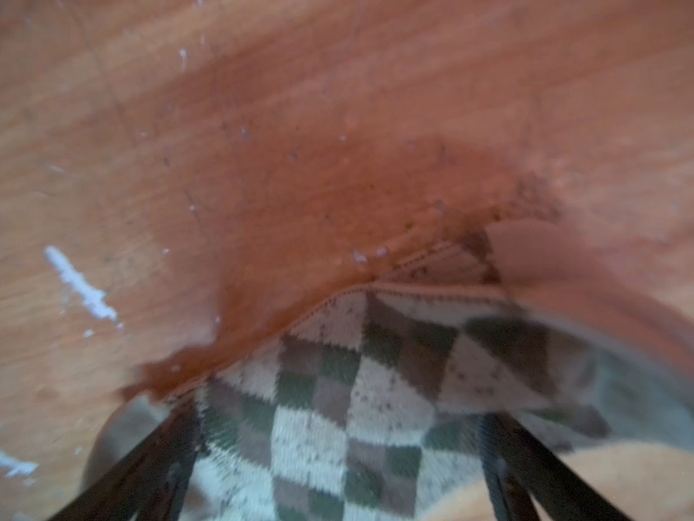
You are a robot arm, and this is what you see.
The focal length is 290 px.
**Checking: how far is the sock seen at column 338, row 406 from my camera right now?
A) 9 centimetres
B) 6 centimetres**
A

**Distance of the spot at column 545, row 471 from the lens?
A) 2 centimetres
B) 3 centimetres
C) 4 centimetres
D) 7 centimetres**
D

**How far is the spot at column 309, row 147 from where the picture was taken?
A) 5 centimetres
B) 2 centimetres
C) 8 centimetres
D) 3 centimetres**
C

